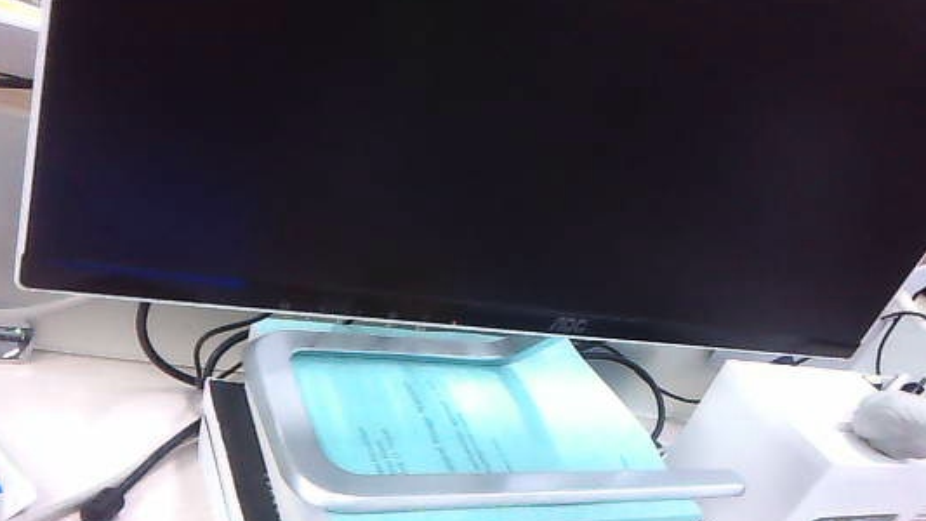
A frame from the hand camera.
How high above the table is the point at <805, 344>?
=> 19.0 cm
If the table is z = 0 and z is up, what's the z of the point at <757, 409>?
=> 11.1 cm
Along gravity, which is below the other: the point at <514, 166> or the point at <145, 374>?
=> the point at <145, 374>
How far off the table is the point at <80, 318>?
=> 3.2 cm
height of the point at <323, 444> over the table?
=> 10.0 cm
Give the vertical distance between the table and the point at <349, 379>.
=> 9.8 cm
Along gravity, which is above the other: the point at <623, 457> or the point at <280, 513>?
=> the point at <623, 457>
